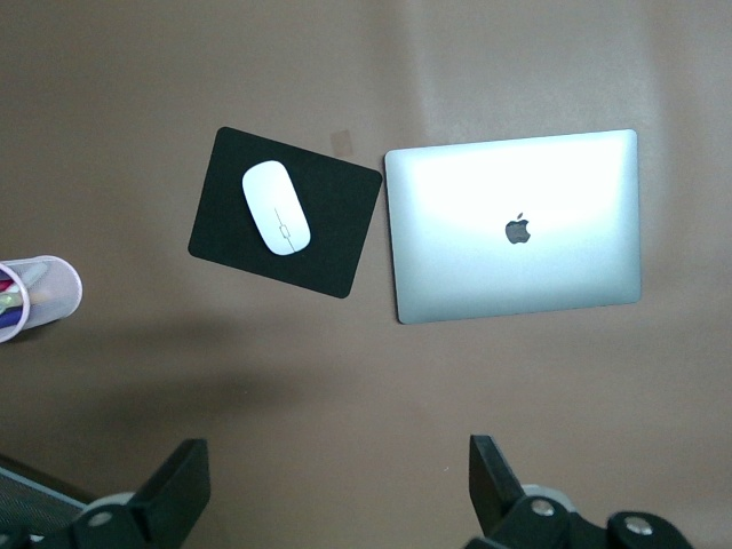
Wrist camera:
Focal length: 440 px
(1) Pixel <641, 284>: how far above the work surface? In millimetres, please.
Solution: 0 mm.
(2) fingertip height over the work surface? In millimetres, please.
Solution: 387 mm.
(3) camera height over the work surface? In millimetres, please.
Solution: 544 mm.
